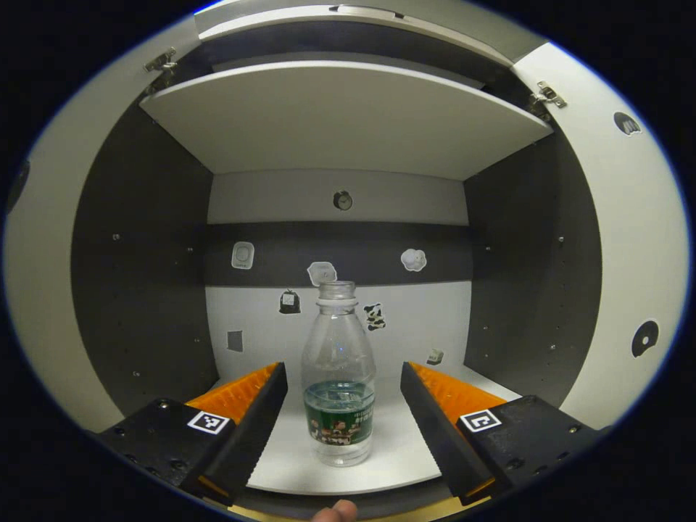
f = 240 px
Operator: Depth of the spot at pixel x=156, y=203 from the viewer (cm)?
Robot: about 19.3 centimeters
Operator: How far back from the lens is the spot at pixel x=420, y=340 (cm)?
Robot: about 38.9 centimeters
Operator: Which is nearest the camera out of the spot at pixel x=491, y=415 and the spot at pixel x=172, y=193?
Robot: the spot at pixel x=491, y=415
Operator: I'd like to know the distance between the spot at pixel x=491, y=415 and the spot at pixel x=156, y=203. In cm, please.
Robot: about 34.6 centimeters
